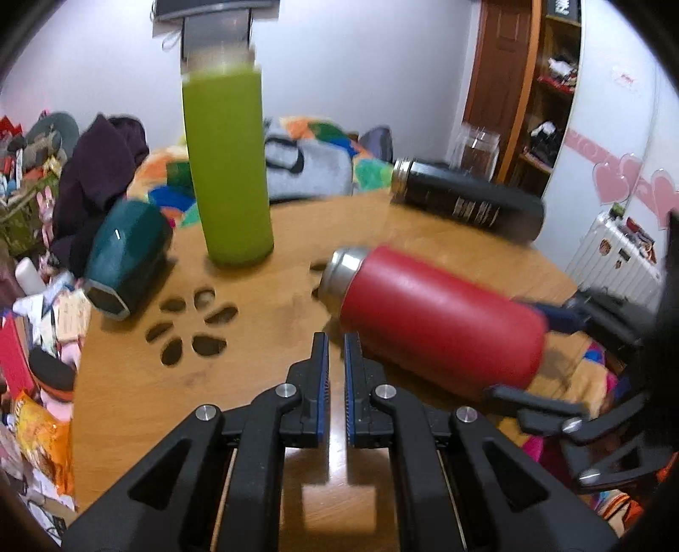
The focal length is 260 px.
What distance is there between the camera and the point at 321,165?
509mm

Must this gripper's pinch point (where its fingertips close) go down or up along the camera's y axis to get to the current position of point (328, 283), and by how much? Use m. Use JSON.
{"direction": "up", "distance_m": 0.030}

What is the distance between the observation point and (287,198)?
1.340ft

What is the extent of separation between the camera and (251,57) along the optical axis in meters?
0.134

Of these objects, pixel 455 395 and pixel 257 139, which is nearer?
pixel 455 395

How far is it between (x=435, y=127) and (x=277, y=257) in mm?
2400

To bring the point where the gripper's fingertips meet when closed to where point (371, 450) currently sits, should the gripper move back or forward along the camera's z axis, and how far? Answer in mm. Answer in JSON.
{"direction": "back", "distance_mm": 18}

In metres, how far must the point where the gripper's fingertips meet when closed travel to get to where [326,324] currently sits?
0.047

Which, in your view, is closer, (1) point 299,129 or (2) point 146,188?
(2) point 146,188

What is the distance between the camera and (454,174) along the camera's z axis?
0.285 m

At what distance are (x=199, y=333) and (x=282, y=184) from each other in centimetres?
32.3

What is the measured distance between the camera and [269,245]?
0.230 meters

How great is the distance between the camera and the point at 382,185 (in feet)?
1.944

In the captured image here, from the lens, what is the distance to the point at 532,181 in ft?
4.273

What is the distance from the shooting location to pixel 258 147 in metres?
0.176

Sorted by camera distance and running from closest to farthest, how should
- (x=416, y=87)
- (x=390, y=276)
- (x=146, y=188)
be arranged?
(x=390, y=276) < (x=146, y=188) < (x=416, y=87)

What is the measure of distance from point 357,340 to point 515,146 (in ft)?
5.168

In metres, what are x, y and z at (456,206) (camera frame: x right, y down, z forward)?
(0.144, -0.084, 0.293)

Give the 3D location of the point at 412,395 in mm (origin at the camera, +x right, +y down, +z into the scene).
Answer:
(23, 39, 75)

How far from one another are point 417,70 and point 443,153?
3.027 ft

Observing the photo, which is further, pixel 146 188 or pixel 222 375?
pixel 146 188

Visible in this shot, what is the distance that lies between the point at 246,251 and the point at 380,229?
0.144 metres

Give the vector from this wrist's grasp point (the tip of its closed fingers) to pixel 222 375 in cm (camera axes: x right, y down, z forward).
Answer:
(-7.1, 2.7, 0.9)

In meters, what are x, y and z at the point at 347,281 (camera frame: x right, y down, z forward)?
(0.004, 0.004, 0.135)

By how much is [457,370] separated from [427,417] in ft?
0.152

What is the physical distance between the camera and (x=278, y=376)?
144mm

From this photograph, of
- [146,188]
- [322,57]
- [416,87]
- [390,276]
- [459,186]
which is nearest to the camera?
[390,276]
